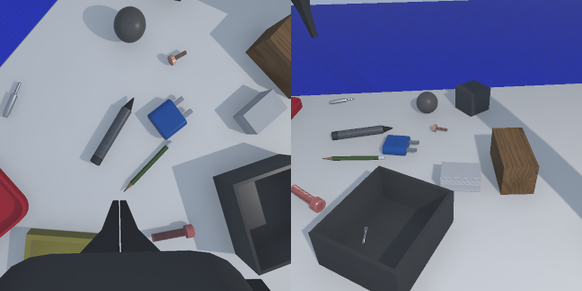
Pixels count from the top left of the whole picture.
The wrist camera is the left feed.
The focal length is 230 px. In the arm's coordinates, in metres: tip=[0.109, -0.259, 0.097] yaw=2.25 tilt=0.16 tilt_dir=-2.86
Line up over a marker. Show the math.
Marker: pixel (112, 133)
Going straight down, the gripper lands at: (110, 164)
Error right in the image ≈ 0.003 m
Error up in the image ≈ 0.045 m
Image right, in the arm's axes = (cos(yaw), sin(yaw)) = (cos(2.25), sin(2.25)) = (-0.628, 0.778)
Image up, in the arm's axes = (-sin(yaw), cos(yaw)) = (-0.778, -0.628)
Move = error right × image right + error up × image up = 0.003 × (-0.628, 0.778) + 0.045 × (-0.778, -0.628) = (-0.037, -0.026) m
Target = tip + move = (0.109, -0.259) + (-0.037, -0.026) = (0.072, -0.285) m
Length of the move = √((-0.037)² + (-0.026)²) = 0.045 m
Lined up before the move (within 0.02 m)? 0.045 ≥ 0.02, so no
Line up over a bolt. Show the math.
Bolt: pixel (174, 233)
Going straight down, the gripper lands at: (110, 164)
Error right in the image ≈ 0.089 m
Error up in the image ≈ -0.101 m
Image right, in the arm's axes = (cos(yaw), sin(yaw)) = (cos(2.25), sin(2.25)) = (-0.628, 0.778)
Image up, in the arm's axes = (-sin(yaw), cos(yaw)) = (-0.778, -0.628)
Move = error right × image right + error up × image up = 0.089 × (-0.628, 0.778) + (-0.101) × (-0.778, -0.628) = (0.023, 0.133) m
Target = tip + move = (0.109, -0.259) + (0.023, 0.133) = (0.132, -0.126) m
Length of the move = √(0.023² + 0.133²) = 0.135 m
Lined up before the move (within 0.02 m)? 0.135 ≥ 0.02, so no
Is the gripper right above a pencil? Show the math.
Pencil: pixel (149, 164)
Going straight down, the gripper lands at: (110, 164)
Error right in the image ≈ 0.056 m
Error up in the image ≈ -0.001 m
Image right, in the arm's axes = (cos(yaw), sin(yaw)) = (cos(2.25), sin(2.25)) = (-0.628, 0.778)
Image up, in the arm's axes = (-sin(yaw), cos(yaw)) = (-0.778, -0.628)
Move = error right × image right + error up × image up = 0.056 × (-0.628, 0.778) + (-0.001) × (-0.778, -0.628) = (-0.034, 0.044) m
Target = tip + move = (0.109, -0.259) + (-0.034, 0.044) = (0.075, -0.215) m
Length of the move = √((-0.034)² + 0.044²) = 0.056 m
Lined up (within 0.02 m)? 0.056 ≥ 0.02, so no
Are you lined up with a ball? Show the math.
Ball: pixel (129, 24)
Going straight down, the gripper lands at: (110, 164)
Error right in the image ≈ 0.026 m
Error up in the image ≈ 0.179 m
Image right, in the arm's axes = (cos(yaw), sin(yaw)) = (cos(2.25), sin(2.25)) = (-0.628, 0.778)
Image up, in the arm's axes = (-sin(yaw), cos(yaw)) = (-0.778, -0.628)
Move = error right × image right + error up × image up = 0.026 × (-0.628, 0.778) + 0.179 × (-0.778, -0.628) = (-0.156, -0.092) m
Target = tip + move = (0.109, -0.259) + (-0.156, -0.092) = (-0.047, -0.351) m
Length of the move = √((-0.156)² + (-0.092)²) = 0.181 m
Lined up (within 0.02 m)? 0.181 ≥ 0.02, so no
